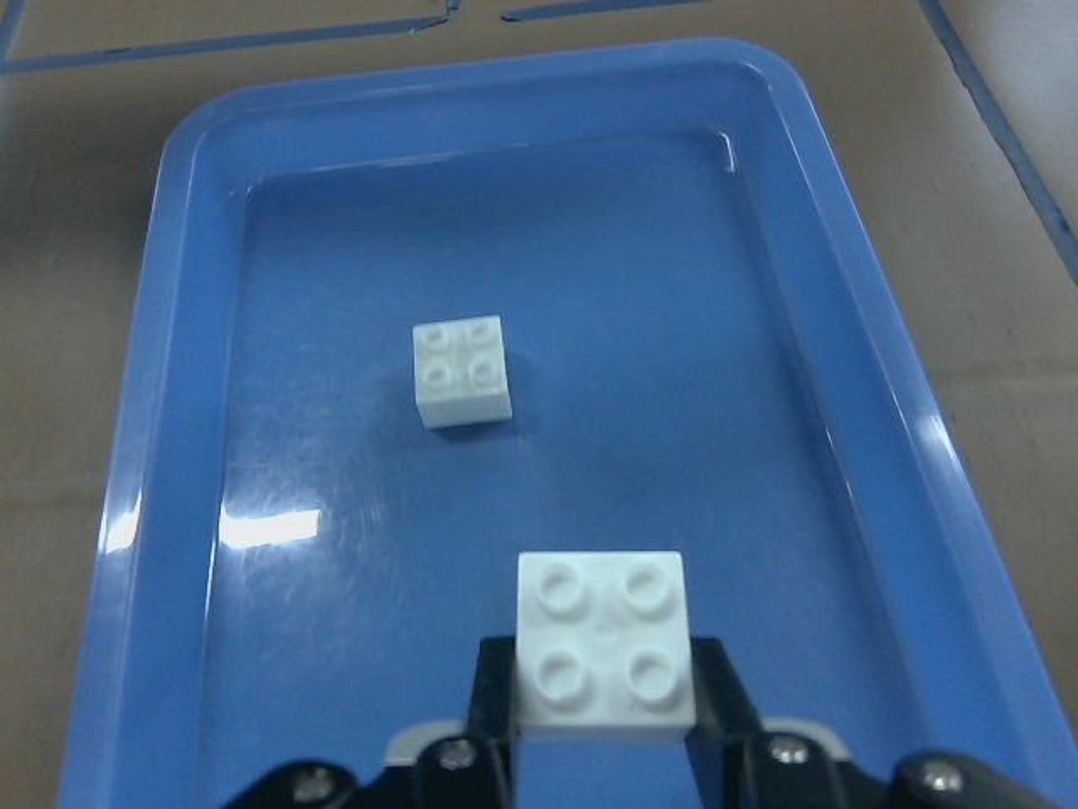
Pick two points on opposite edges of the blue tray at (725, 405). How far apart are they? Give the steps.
Physical size ≈ 26.1 cm
Edges: (118, 425), (941, 423)
Size in pixels = √((941 - 118)² + (425 - 423)²) = 823 px
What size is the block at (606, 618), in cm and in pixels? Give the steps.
Physical size ≈ 3.3 cm
Edges: (606, 553), (606, 739)
Size in pixels = 739 - 553 = 186 px
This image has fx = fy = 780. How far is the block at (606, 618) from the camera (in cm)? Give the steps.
Depth = focal length × physical size / size in pixels = 780 × 3.3 / 186 = 13.8 cm
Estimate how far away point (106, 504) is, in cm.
23.9
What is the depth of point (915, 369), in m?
0.251
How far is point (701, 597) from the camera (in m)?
0.248
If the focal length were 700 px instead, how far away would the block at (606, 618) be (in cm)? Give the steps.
Depth = focal length × physical size / size in pixels = 700 × 3.3 / 186 = 12.4 cm
